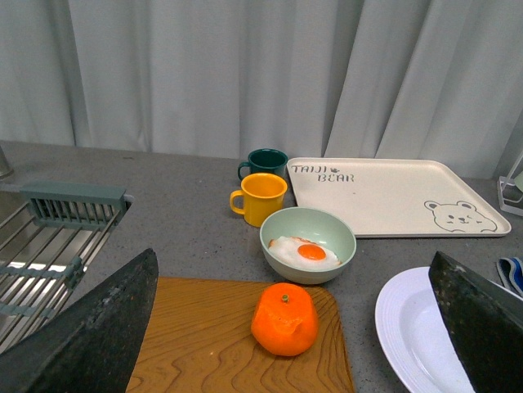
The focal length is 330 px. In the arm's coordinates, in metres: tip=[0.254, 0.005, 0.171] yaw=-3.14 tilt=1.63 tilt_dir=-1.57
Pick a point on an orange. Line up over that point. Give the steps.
Orange: pixel (283, 325)
Where the gripper would land: below the image
Offset right in the image ≈ 0.018 m
Offset up in the image ≈ 0.153 m
Image right, in the arm's axes = (cos(yaw), sin(yaw)) = (cos(-3.14), sin(-3.14)) = (-1.000, -0.002)
Image up, in the arm's axes = (-sin(yaw), cos(yaw)) = (0.002, -1.000)
Move = offset right · image right + offset up · image up = 0.018 · (-1.000, -0.002) + 0.153 · (0.002, -1.000) = (-0.018, -0.153) m
New position = tip + move = (0.254, 0.005) + (-0.018, -0.153) = (0.236, -0.148) m
Length of the move = √((-0.018)² + (-0.153)²) = 0.154 m
Lined up already (within 0.02 m)? 0.154 ≥ 0.02, so no
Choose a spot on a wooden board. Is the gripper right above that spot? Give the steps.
Wooden board: pixel (200, 347)
Where the gripper would land: below the image
Offset right in the image ≈ -0.070 m
Offset up in the image ≈ 0.165 m
Image right, in the arm's axes = (cos(yaw), sin(yaw)) = (cos(-3.14), sin(-3.14)) = (-1.000, -0.002)
Image up, in the arm's axes = (-sin(yaw), cos(yaw)) = (0.002, -1.000)
Move = offset right · image right + offset up · image up = -0.070 · (-1.000, -0.002) + 0.165 · (0.002, -1.000) = (0.070, -0.165) m
New position = tip + move = (0.254, 0.005) + (0.070, -0.165) = (0.324, -0.160) m
Length of the move = √(0.070² + (-0.165)²) = 0.179 m
Lined up (within 0.02 m)? 0.179 ≥ 0.02, so no
